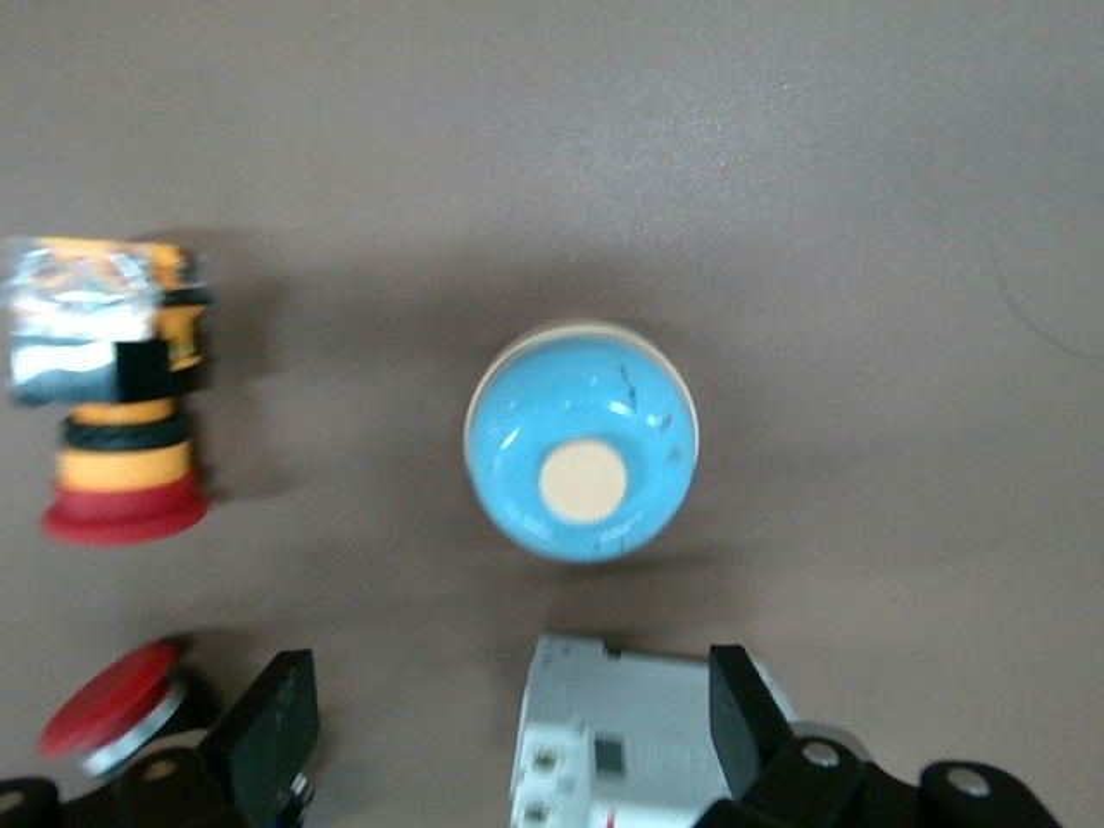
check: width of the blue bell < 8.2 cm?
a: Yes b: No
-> a: Yes
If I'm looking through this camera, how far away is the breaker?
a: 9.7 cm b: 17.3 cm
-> b: 17.3 cm
